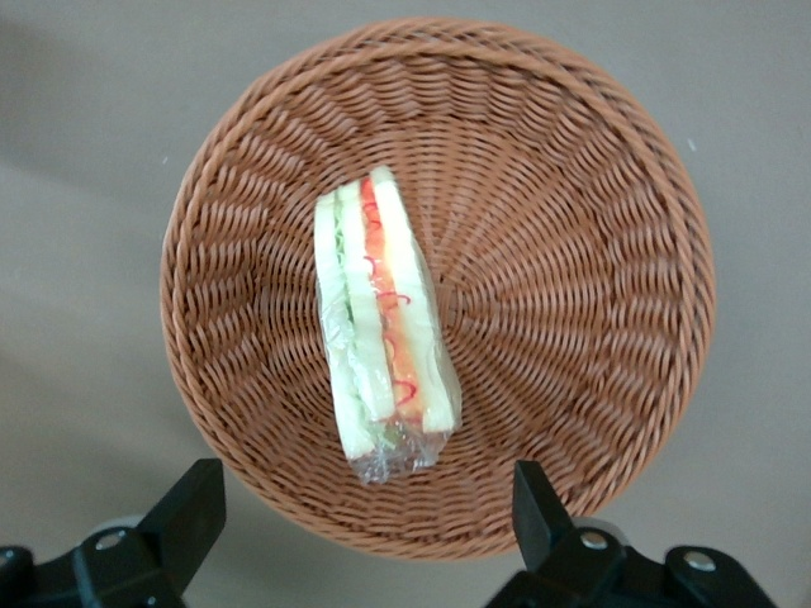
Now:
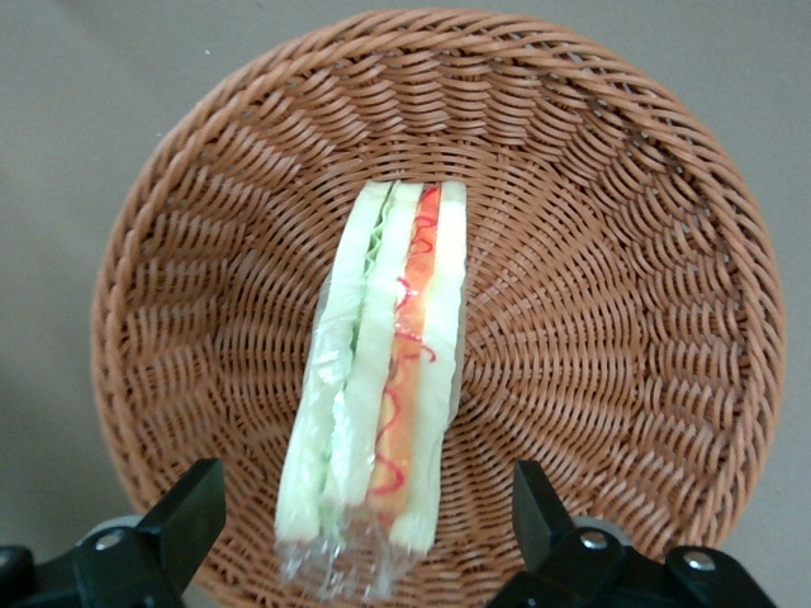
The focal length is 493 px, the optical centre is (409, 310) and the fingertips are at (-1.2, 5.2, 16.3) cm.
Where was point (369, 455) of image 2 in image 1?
[387, 382]
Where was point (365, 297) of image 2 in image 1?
[346, 280]
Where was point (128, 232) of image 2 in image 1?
[173, 269]
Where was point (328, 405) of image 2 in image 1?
[347, 362]
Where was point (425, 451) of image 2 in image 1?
[422, 363]
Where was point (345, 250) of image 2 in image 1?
[319, 254]
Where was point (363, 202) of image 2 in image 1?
[319, 213]
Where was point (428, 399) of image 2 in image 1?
[412, 328]
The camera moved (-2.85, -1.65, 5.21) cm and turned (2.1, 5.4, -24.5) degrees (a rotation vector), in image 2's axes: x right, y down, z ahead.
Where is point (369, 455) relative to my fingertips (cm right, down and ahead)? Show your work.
In image 1: (387, 382)
Lens distortion: small
With the camera's turn undone = (387, 382) rotated by (-2.1, -5.4, 24.5) degrees = (309, 375)
Parallax in y = 375 - 455 = -80 px
Pixels from centre = 375 - 310 = 65 px
Depth = (focal length × move down - pixels from centre × move ahead) / parallax = (493 × (-1.65) - 65 × 5.21) / (-80) = (-813.45 - 338.65) / (-80) = -1152.1 / (-80) = 14.4 cm
Right of the camera = (x - centre x) × depth / focal length = (369 - 409) × 14.4 / 493 = -1.2 cm
Down from the camera = (y - centre y) × depth / focal length = (455 - 310) × 14.4 / 493 = 4.2 cm
Offset = (right, down, depth) - fingertips = (-1.2, 4.2, 14.4) - (-1.2, 5.2, 16.3) = (0.0, -1.0, -1.9) cm
Would the fingertips close on that exact spot? maybe
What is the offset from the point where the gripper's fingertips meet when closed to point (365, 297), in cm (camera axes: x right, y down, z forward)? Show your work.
In image 1: (346, 280)
Lens distortion: small
With the camera's turn undone = (346, 280) rotated by (-2.1, -5.4, 24.5) degrees = (314, 264)
Parallax in x = 314 - 365 = -51 px
Pixels from centre = 314 - 409 = -95 px
Depth = (focal length × move right - pixels from centre × move ahead) / parallax = (493 × (-2.85) - (-95) × 5.21) / (-51) = (-1405.05 - (-494.95)) / (-51) = -910.1 / (-51) = 17.8 cm
Right of the camera = (x - centre x) × depth / focal length = (365 - 409) × 17.8 / 493 = -1.6 cm
Down from the camera = (y - centre y) × depth / focal length = (297 - 310) × 17.8 / 493 = -0.5 cm
Offset = (right, down, depth) - fingertips = (-1.6, -0.5, 17.8) - (-1.2, 5.2, 16.3) = (-0.4, -5.7, 1.5) cm
Would the fingertips close on that exact spot? no
